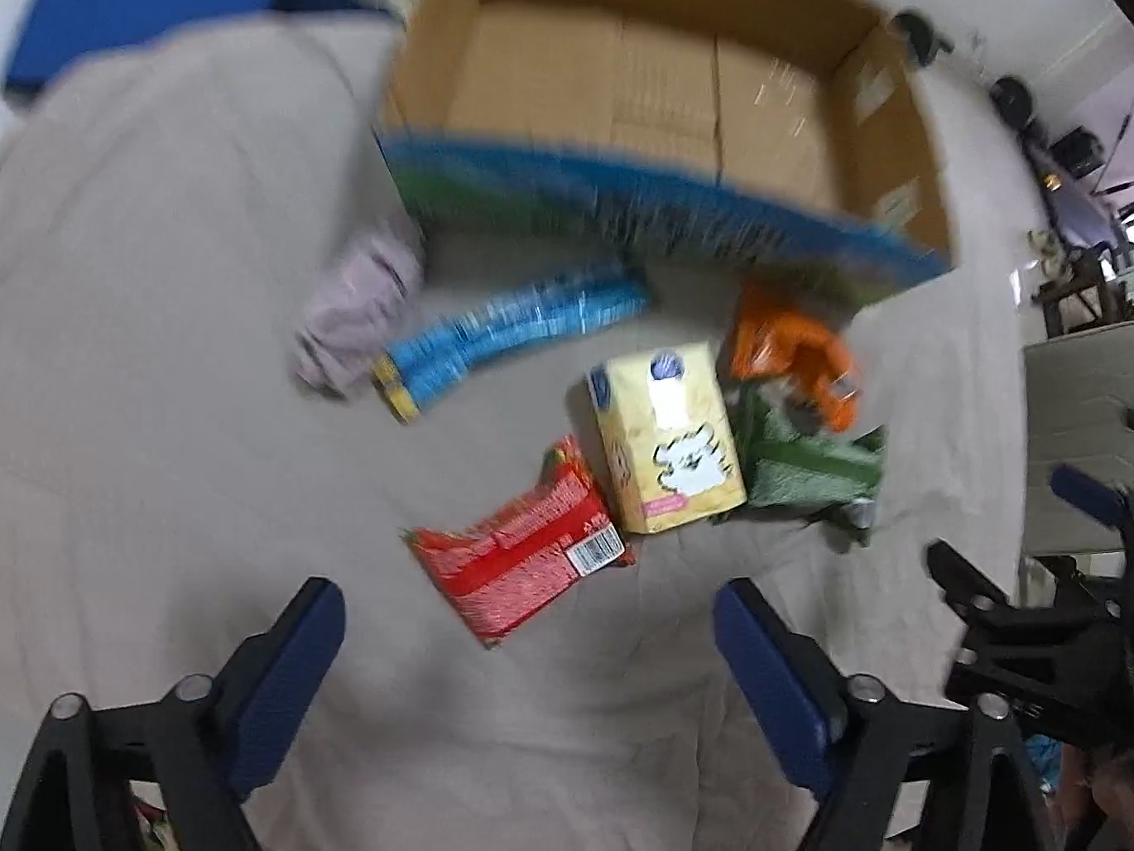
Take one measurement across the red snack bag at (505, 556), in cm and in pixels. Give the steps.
Physical size ≈ 9.3 cm
Opposite edges: (444, 593), (602, 498)
Size in the image = √((602 - 444)² + (593 - 498)²) = 184 px
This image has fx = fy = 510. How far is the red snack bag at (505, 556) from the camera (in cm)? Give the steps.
Distance from the camera = focal length · physical size / size in the image = 510 · 9.3 / 184 = 25.8 cm
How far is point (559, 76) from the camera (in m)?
0.290
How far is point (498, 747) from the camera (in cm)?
25.6
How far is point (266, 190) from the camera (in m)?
0.280
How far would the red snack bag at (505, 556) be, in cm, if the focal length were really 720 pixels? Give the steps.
Distance from the camera = focal length · physical size / size in the image = 720 · 9.3 / 184 = 36.4 cm
